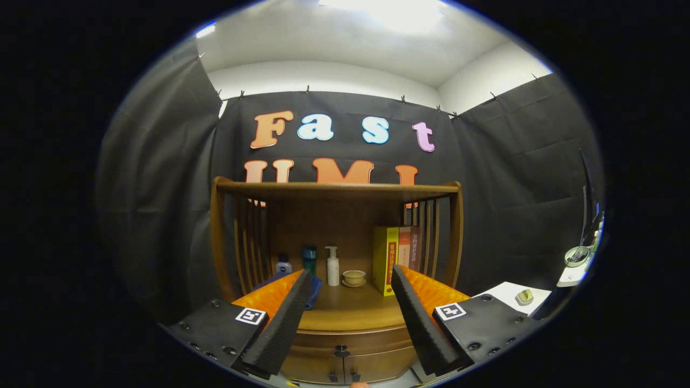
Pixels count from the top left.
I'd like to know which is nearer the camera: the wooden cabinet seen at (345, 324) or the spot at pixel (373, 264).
the wooden cabinet seen at (345, 324)
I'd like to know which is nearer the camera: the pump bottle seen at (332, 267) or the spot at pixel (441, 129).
the pump bottle seen at (332, 267)
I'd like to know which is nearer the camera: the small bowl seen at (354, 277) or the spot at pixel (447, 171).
the small bowl seen at (354, 277)
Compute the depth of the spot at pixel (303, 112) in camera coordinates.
about 46 inches
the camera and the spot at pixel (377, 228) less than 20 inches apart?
no
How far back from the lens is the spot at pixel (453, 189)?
about 15 inches
